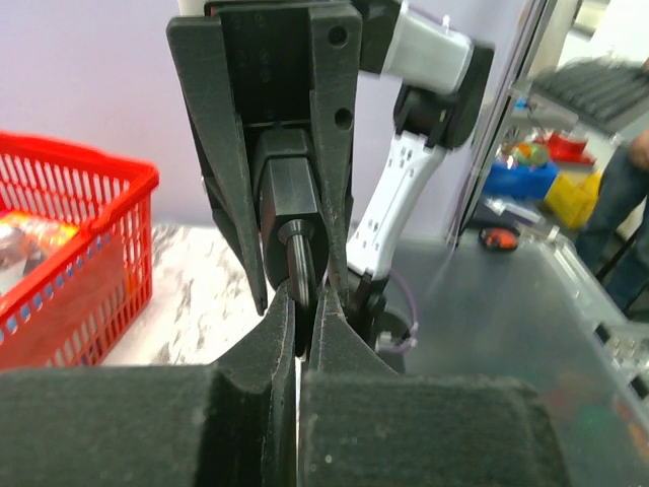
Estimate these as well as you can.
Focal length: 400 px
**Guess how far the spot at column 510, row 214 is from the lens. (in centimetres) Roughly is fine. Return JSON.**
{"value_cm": 99}

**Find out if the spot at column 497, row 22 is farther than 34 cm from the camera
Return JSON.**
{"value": true}

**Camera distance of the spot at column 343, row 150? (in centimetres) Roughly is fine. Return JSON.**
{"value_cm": 17}

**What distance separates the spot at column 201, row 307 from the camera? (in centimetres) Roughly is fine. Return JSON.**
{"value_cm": 67}

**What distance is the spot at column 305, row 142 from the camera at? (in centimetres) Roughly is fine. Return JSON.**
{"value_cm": 17}

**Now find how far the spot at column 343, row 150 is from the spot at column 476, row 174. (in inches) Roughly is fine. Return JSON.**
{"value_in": 27}

